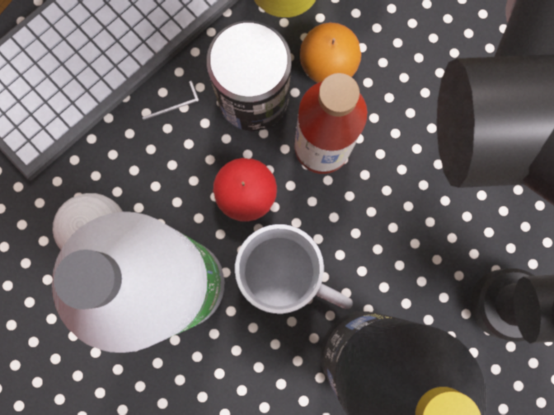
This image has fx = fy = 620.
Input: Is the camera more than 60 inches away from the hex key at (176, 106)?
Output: No.
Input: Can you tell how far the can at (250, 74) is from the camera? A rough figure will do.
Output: 21 inches.
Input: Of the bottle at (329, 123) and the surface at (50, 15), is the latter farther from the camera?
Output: Yes.
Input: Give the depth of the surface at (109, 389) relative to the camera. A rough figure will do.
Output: 24 inches.
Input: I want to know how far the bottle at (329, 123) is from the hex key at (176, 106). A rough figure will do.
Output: 8 inches.
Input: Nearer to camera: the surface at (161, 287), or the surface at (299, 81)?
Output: The surface at (161, 287).
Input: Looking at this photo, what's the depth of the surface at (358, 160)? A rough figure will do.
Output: 25 inches.
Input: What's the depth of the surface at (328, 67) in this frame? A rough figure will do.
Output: 24 inches.
